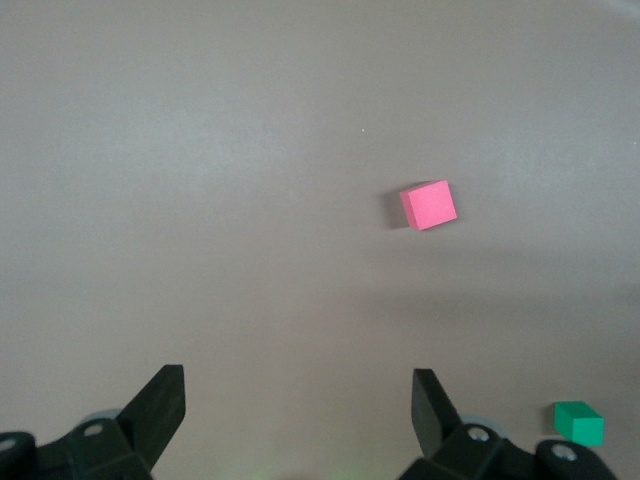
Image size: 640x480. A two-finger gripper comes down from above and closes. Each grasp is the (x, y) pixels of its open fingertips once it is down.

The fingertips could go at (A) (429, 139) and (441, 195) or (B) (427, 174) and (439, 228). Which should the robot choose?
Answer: B

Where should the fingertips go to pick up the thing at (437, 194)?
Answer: [[414, 231], [438, 177]]

